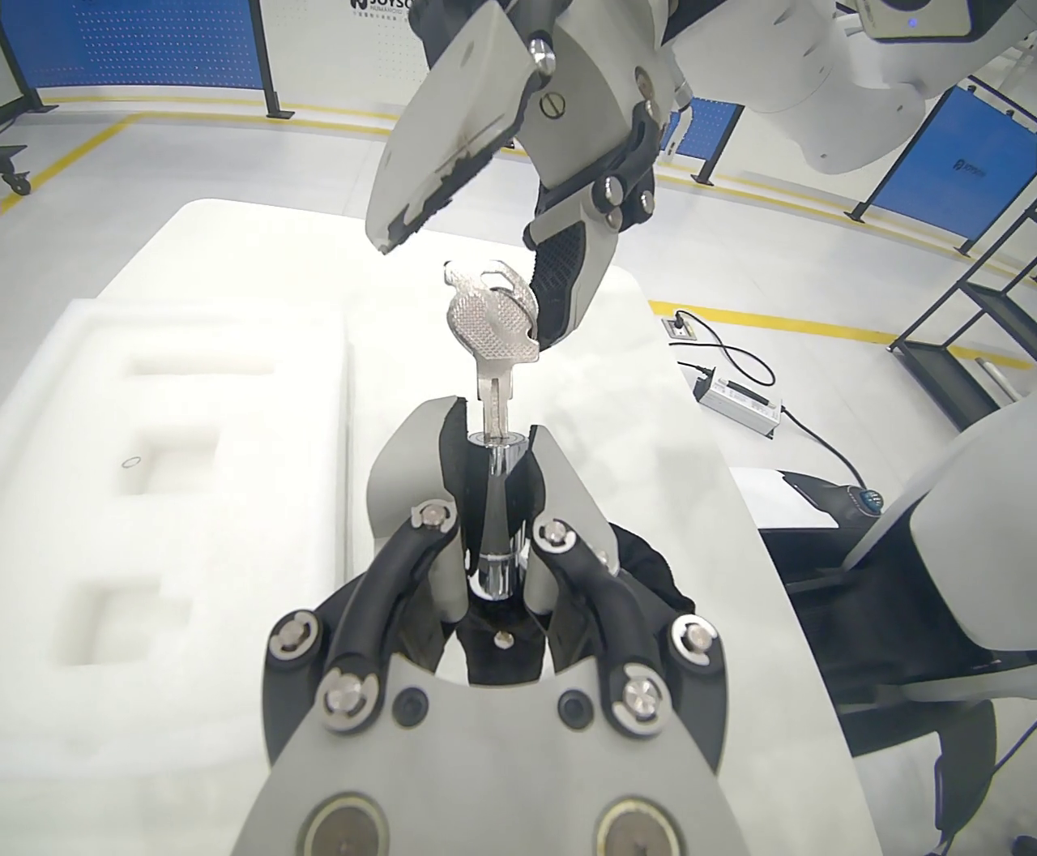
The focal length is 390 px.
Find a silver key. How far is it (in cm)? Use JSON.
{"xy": [491, 316], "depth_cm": 9.9}
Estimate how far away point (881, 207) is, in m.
2.97
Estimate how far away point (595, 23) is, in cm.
10.4
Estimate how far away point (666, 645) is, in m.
0.07
